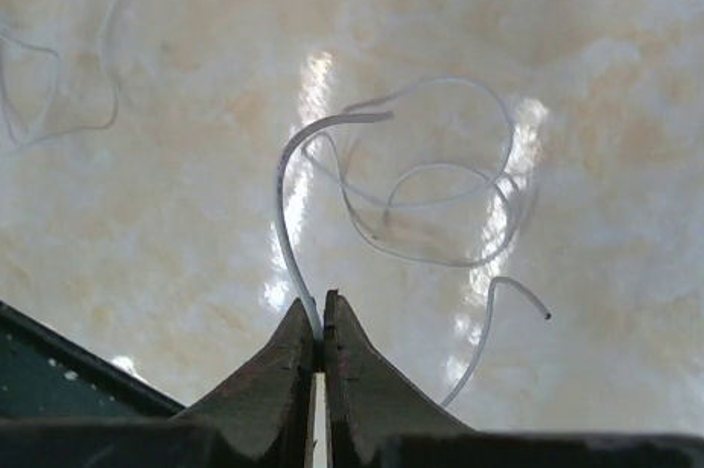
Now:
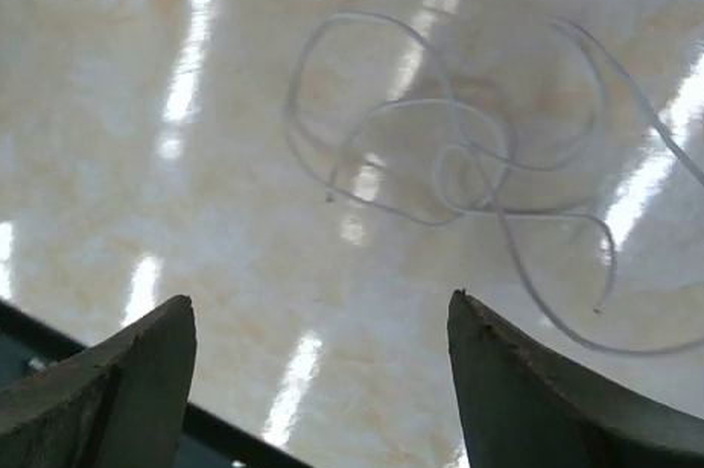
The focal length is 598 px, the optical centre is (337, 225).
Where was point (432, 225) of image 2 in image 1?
[457, 268]
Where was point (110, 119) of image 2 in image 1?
[207, 206]
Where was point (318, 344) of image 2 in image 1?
hidden
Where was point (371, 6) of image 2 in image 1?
[394, 101]
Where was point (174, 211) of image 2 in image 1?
[253, 277]
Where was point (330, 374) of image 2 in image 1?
hidden
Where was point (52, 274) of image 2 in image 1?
[157, 340]
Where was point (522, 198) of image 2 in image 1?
[526, 237]
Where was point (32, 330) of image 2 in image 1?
[138, 394]
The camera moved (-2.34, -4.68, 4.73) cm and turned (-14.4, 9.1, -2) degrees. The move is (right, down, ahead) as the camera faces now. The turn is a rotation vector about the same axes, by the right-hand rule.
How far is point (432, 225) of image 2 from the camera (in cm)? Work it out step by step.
Same point in image 1: (457, 268)
Lens distortion: small
Corrected for the turn = (457, 268) rotated by (14.4, -9.1, 2) degrees = (362, 119)
Shift in y = 119 − 225 = -106 px
Pixels from centre = 119 − 225 = -106 px
Depth = (focal length × move down − pixels from centre × move ahead) ÷ shift = (598 × (-4.68) − (-106) × 4.73) ÷ (-106) = (-2798.64 − (-501.38)) ÷ (-106) = -2297.26 ÷ (-106) = 21.7 cm
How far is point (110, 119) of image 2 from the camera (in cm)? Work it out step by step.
Same point in image 1: (207, 206)
Lens distortion: small
Corrected for the turn = (207, 206) rotated by (14.4, -9.1, 2) degrees = (98, 39)
Shift in y = 39 − 119 = -80 px
Pixels from centre = 39 − 225 = -186 px
Depth = (focal length × move down − pixels from centre × move ahead) ÷ shift = (598 × (-4.68) − (-186) × 4.73) ÷ (-80) = (-2798.64 − (-879.78)) ÷ (-80) = -1918.86 ÷ (-80) = 24.0 cm
